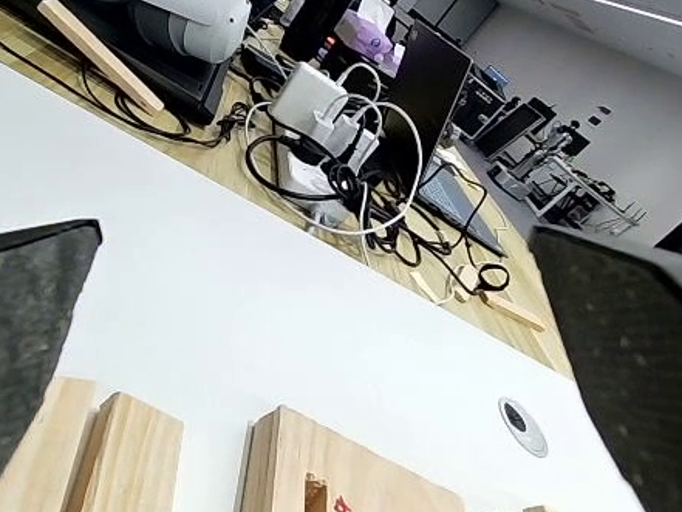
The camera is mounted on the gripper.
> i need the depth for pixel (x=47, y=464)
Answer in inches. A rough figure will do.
7
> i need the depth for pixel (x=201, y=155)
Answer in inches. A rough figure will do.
19
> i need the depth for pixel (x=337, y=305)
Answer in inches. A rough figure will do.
17
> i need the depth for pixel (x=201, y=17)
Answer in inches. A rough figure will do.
19
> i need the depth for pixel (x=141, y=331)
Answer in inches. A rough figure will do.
11
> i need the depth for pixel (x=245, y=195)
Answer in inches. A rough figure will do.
19
